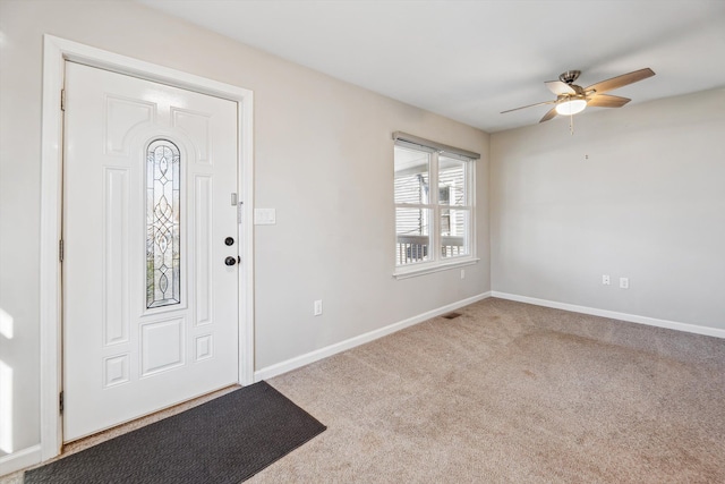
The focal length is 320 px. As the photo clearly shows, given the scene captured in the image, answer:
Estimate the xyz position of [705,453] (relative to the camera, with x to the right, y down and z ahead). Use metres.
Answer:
(1.72, 1.06, 1.62)

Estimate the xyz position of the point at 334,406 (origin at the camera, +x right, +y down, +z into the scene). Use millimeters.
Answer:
(-179, 1060, 2082)

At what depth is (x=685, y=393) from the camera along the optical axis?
218 cm

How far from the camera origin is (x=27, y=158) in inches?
61.5

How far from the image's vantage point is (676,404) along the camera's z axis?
2061 mm

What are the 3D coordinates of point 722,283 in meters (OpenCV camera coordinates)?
(3.53, 0.41, 3.17)

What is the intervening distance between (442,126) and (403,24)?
1.99m

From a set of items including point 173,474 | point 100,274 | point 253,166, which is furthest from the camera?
point 253,166

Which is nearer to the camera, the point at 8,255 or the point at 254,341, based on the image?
the point at 8,255

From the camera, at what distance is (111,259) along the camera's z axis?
1843 mm

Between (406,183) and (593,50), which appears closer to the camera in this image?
(593,50)

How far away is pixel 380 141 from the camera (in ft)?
10.6

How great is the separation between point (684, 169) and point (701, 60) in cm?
121

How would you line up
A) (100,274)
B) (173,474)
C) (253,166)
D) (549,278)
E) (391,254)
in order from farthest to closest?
(549,278), (391,254), (253,166), (100,274), (173,474)

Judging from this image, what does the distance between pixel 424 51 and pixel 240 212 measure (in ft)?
5.93

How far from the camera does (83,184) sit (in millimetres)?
1745

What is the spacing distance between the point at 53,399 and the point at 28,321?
423 millimetres

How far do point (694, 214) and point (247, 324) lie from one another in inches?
173

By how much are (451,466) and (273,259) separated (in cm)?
172

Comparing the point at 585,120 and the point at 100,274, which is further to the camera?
the point at 585,120

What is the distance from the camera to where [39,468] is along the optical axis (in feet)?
5.12

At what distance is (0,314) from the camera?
1.52 meters

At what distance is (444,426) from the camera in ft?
6.11
